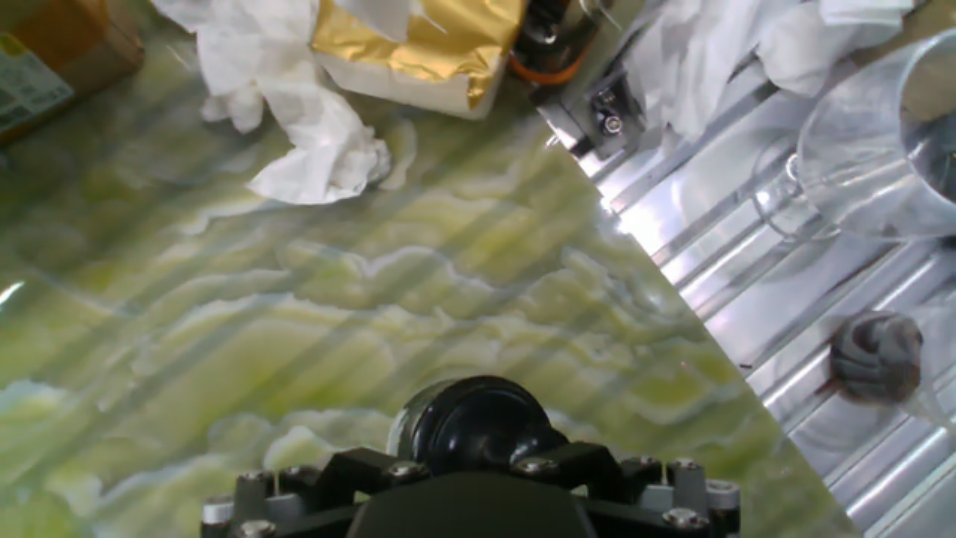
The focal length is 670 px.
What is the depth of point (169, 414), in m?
0.36
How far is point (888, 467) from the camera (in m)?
0.39
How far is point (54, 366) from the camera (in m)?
0.36
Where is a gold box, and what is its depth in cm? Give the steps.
Pixel: (411, 44)
Endpoints: (320, 59), (507, 59)
Apparent size = 507 − 320 = 187 px
Real size ≈ 9.8 cm
Distance = focal length × real size ÷ apparent size = 670 × 9.8 ÷ 187 = 35.1 cm
